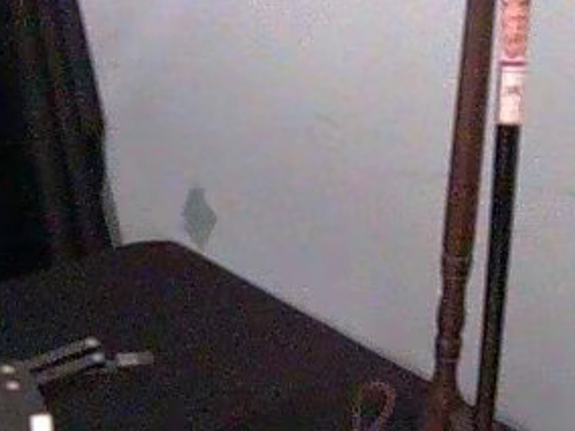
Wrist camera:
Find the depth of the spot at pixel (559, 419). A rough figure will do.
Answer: It's 20 inches away.
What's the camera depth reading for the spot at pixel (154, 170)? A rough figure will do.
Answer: The camera is 35 inches from the spot at pixel (154, 170).
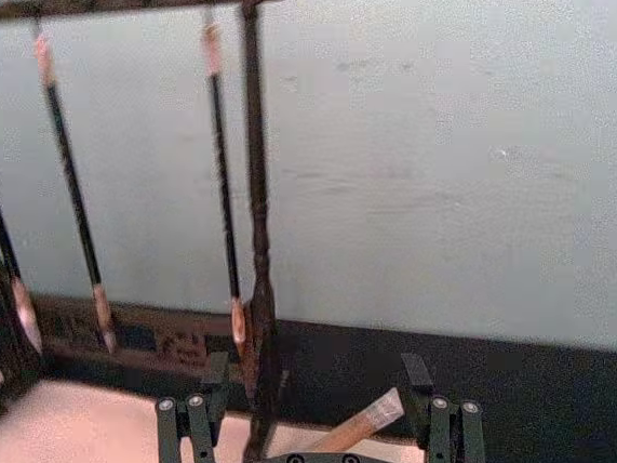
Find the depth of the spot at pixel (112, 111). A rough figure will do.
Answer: It's 18 inches away.
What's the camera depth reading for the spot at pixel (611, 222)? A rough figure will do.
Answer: The camera is 16 inches from the spot at pixel (611, 222).
